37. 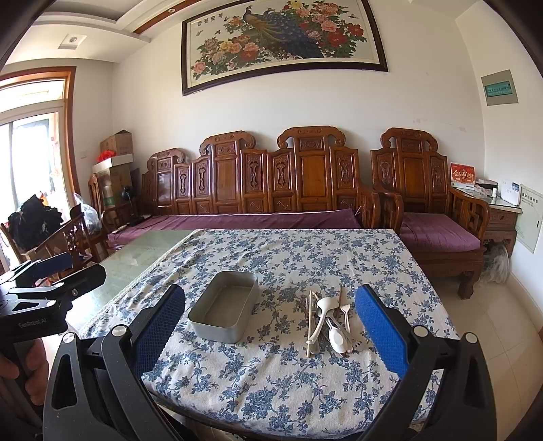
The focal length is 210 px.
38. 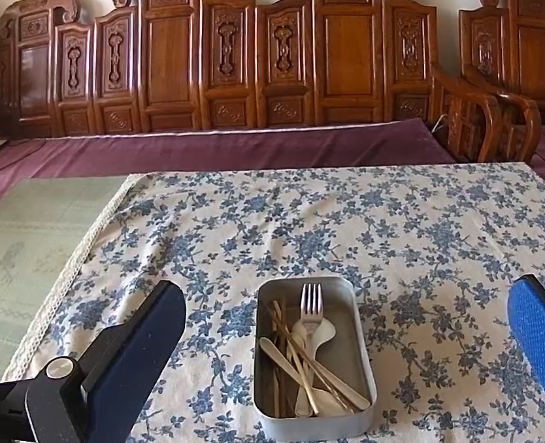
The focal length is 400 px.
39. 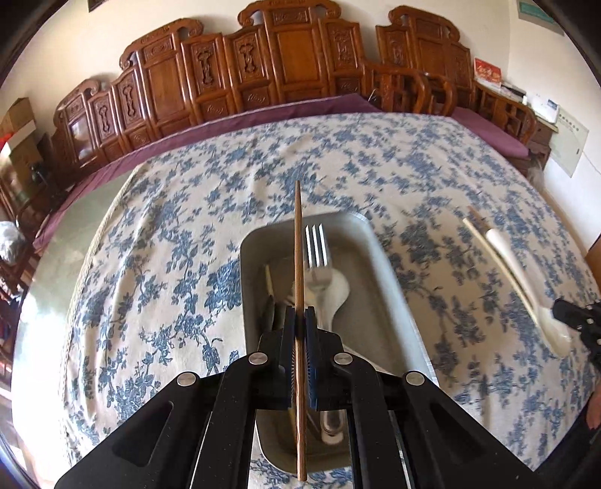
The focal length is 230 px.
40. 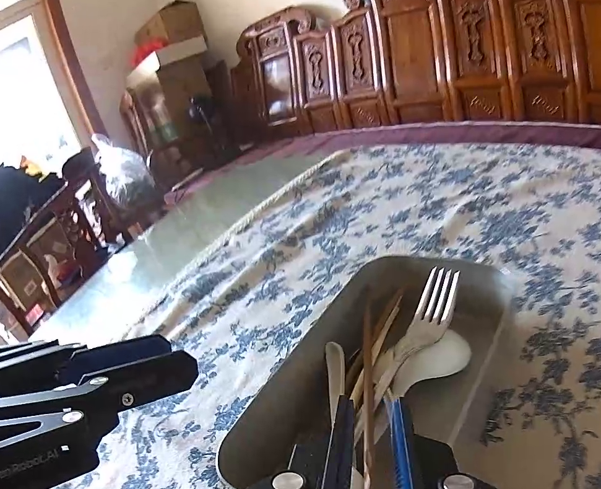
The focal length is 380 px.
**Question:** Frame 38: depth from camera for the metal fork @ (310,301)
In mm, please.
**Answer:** 506

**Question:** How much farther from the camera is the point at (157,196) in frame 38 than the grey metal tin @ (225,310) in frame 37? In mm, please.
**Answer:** 360

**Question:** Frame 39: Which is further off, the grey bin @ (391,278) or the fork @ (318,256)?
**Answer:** fork

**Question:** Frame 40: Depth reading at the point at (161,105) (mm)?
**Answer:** 1863

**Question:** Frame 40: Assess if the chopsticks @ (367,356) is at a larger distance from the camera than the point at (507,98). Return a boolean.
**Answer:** False

